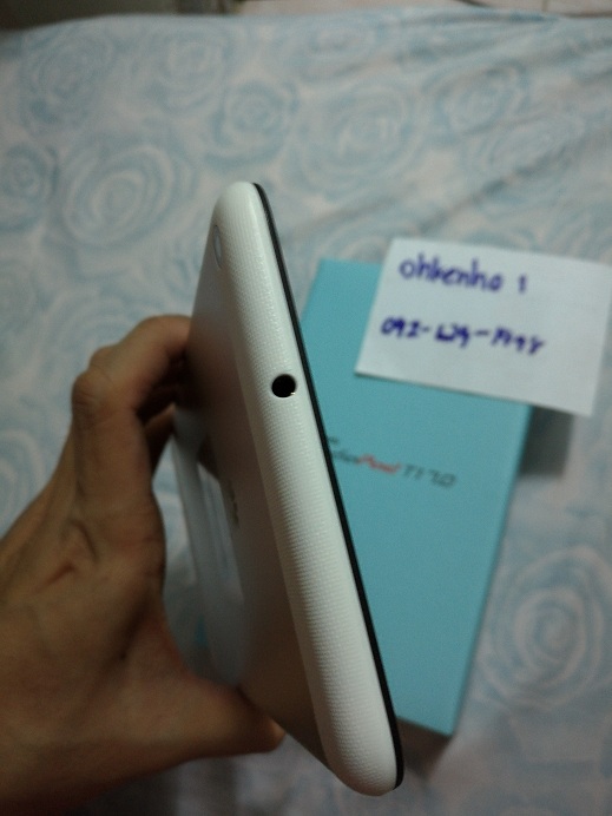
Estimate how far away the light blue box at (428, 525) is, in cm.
32.0
